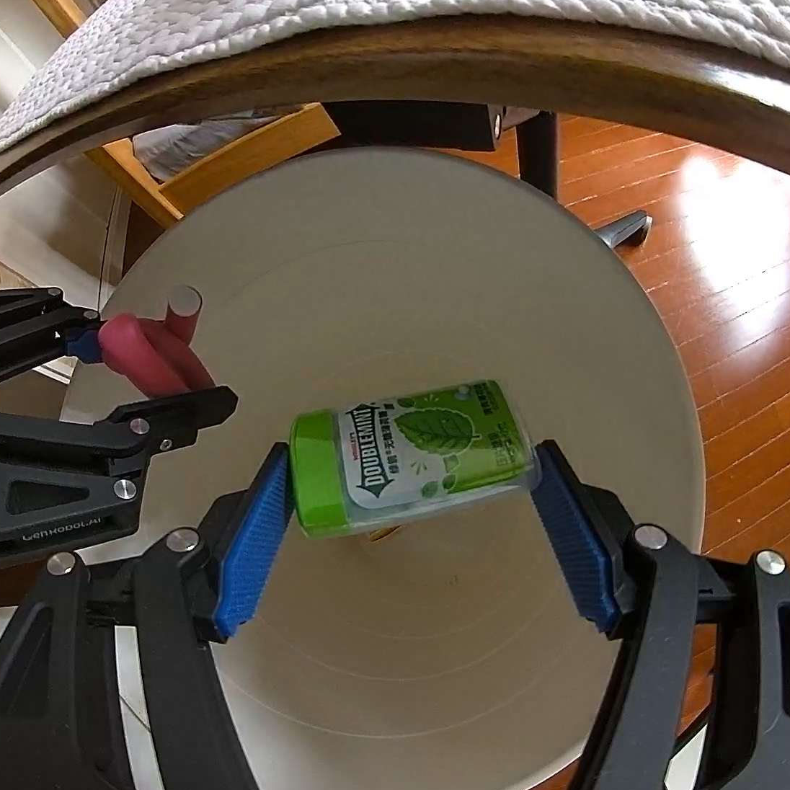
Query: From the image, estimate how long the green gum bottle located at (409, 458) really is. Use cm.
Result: 6.3cm
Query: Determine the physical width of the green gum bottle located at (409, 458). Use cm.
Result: 3.4cm
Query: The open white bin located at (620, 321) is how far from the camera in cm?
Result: 14.7cm
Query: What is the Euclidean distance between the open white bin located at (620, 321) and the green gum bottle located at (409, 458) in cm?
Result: 8.9cm
